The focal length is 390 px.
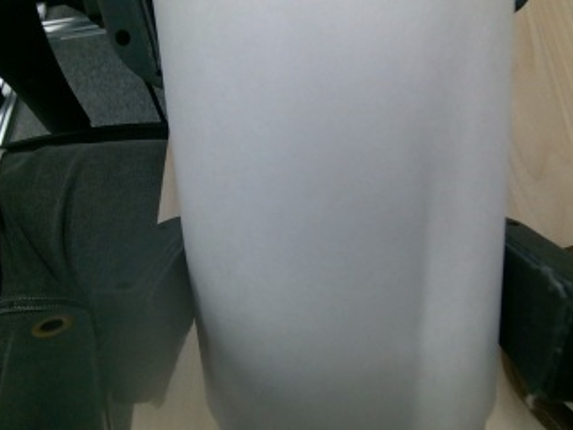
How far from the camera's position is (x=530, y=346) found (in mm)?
71

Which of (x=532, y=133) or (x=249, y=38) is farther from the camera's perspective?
(x=532, y=133)

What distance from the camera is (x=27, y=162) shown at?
1.192ft

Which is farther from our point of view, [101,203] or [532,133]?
[101,203]

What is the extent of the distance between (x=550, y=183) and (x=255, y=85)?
9.17 inches

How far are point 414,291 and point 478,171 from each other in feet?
0.08

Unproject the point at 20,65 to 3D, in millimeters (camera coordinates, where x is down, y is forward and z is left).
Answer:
(-165, 434, 293)

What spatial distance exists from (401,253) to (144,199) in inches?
12.33

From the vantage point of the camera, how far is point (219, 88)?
63mm

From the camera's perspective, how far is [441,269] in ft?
0.22

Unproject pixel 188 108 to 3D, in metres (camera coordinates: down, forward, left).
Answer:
(-0.019, 0.069, 0.017)

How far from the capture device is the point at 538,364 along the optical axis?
7.0 cm

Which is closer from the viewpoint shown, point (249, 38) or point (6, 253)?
point (249, 38)

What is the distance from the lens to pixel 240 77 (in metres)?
0.06

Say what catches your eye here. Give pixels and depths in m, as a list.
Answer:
- cup [339,206]: 0.062 m

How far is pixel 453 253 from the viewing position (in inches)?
2.62

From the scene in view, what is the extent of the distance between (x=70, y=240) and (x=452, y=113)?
0.35 meters

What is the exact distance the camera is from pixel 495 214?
7.1cm
